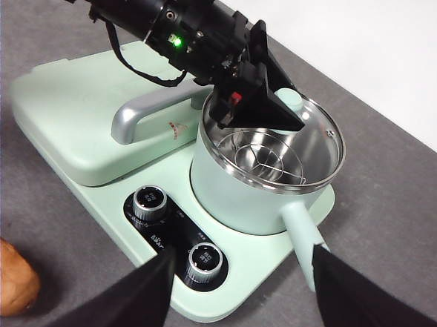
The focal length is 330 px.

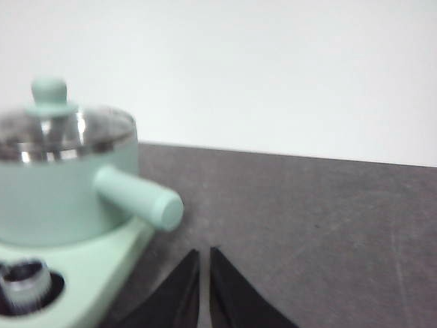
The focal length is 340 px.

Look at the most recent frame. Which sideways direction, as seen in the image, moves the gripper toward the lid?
left
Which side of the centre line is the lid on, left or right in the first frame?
right
